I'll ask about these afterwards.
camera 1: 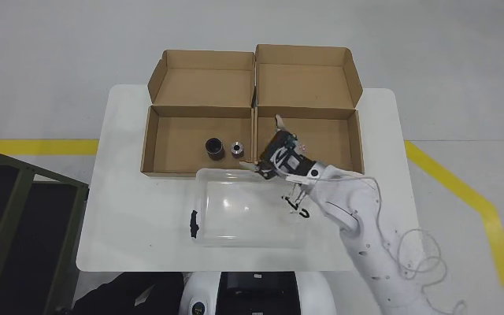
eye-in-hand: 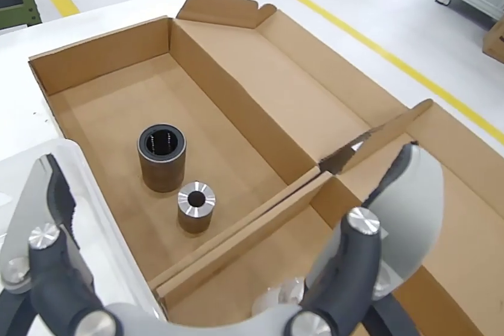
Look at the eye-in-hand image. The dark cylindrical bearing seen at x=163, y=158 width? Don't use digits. Forty-six millimetres.
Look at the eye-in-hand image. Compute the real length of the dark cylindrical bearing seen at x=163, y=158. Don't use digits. Eighty-one millimetres.
